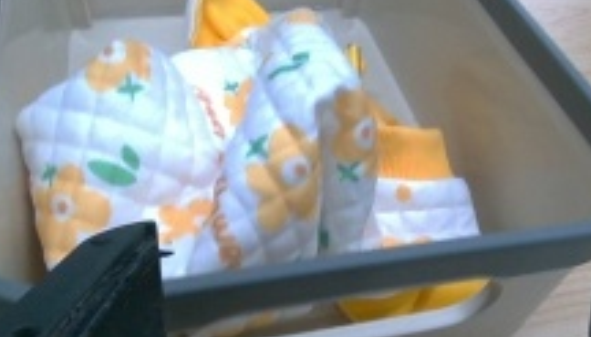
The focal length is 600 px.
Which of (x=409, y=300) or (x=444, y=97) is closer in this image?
(x=409, y=300)

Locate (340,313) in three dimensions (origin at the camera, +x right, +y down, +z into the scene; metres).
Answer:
(0.017, 0.053, 0.212)

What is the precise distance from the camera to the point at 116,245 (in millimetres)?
89

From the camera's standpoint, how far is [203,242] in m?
0.167

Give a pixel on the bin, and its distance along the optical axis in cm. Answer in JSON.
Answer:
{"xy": [562, 119], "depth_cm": 20.6}

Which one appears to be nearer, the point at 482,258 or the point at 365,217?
the point at 482,258

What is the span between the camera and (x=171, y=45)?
1.144ft

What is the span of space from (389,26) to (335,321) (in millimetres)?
193

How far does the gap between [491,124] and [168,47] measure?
18.9 cm

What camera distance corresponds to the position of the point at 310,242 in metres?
0.177

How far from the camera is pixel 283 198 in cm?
16.6

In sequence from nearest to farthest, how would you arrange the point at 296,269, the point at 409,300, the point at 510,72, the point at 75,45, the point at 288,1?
the point at 296,269, the point at 409,300, the point at 510,72, the point at 75,45, the point at 288,1

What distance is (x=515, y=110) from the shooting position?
0.231 meters

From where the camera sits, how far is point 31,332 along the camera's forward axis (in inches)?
2.60

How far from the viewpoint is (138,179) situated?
0.619 feet

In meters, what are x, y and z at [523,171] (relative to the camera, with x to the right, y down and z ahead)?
(0.088, 0.001, 0.225)

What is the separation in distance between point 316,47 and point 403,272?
0.086 metres

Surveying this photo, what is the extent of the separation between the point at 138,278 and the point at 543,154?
173mm
